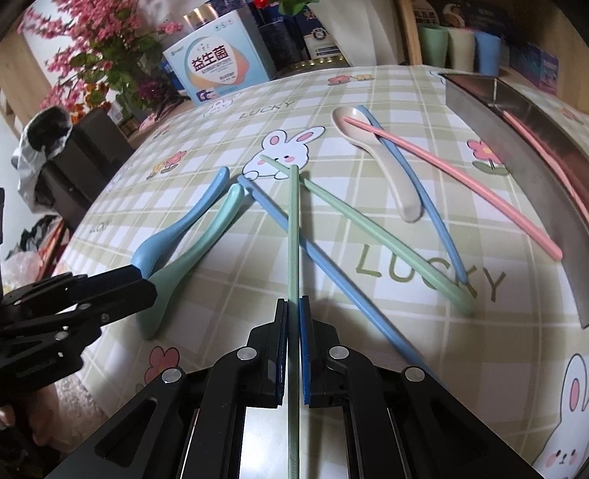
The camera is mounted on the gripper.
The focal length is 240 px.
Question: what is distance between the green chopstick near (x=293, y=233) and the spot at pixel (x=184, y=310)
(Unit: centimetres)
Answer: 9.6

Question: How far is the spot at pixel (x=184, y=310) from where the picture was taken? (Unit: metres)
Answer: 0.155

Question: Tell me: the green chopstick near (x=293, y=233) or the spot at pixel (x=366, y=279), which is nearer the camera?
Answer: spot at pixel (x=366, y=279)

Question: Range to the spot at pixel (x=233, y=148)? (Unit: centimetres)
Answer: 27.8

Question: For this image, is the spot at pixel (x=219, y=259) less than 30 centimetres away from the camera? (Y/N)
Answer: Y.

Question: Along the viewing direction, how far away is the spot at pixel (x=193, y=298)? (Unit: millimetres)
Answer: 159

